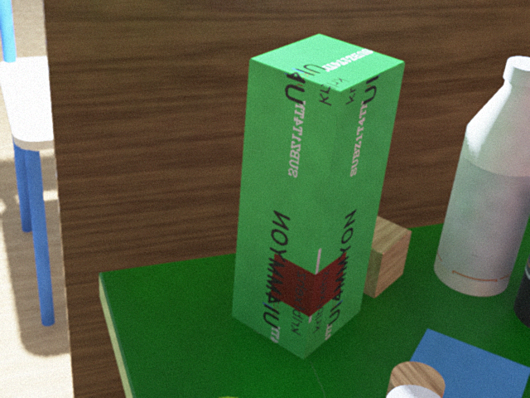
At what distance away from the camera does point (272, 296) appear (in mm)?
558

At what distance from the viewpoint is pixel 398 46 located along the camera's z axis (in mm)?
912

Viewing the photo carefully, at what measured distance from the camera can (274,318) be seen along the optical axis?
0.566 meters

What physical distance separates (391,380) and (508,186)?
8.47 inches

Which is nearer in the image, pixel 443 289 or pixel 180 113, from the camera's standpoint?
pixel 443 289

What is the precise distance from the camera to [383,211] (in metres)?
1.044

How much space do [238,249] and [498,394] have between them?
0.218 metres

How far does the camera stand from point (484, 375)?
1.833ft

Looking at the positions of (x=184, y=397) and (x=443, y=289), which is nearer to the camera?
(x=184, y=397)

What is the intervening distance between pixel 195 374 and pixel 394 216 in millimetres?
575

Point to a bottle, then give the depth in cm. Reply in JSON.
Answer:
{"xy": [490, 192], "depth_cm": 59.7}

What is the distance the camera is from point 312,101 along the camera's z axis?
466 mm

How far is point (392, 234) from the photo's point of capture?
635 mm

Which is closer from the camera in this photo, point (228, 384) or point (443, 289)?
point (228, 384)

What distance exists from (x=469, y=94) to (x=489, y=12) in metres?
0.111

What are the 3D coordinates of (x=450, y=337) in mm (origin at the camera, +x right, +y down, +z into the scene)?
(148, 110, 592)

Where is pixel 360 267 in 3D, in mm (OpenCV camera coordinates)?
(75, 53, 581)

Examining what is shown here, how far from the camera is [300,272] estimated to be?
53.0 centimetres
